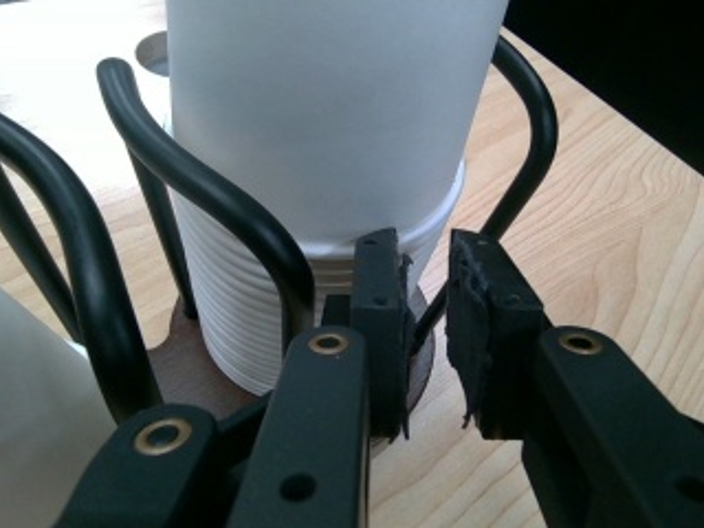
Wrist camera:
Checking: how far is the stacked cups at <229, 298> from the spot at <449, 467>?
approximately 4.7 inches
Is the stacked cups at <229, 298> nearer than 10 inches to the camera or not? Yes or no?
yes
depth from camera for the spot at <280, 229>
approximately 2.9 inches
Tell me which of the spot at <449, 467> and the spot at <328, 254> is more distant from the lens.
the spot at <449, 467>
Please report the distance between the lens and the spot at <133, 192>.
approximately 9.4 inches
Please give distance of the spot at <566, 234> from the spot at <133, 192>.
approximately 9.1 inches
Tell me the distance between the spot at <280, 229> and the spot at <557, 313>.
approximately 7.9 inches
